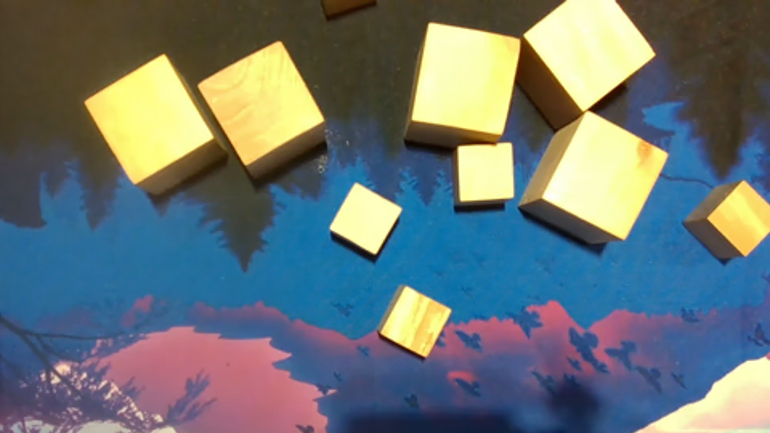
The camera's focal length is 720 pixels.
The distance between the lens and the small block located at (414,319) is 397 millimetres.
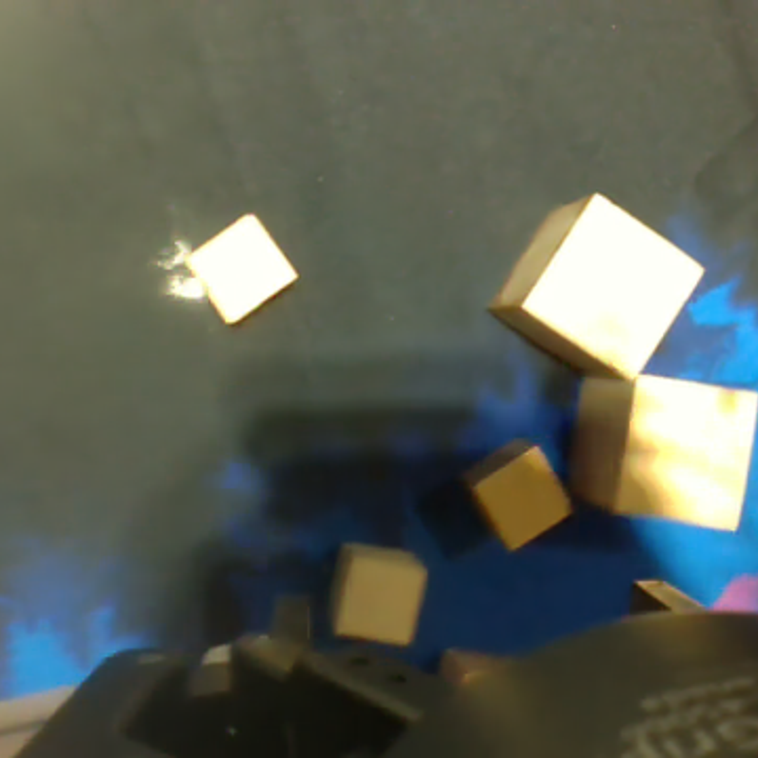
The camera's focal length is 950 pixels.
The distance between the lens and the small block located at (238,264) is 355 millimetres.
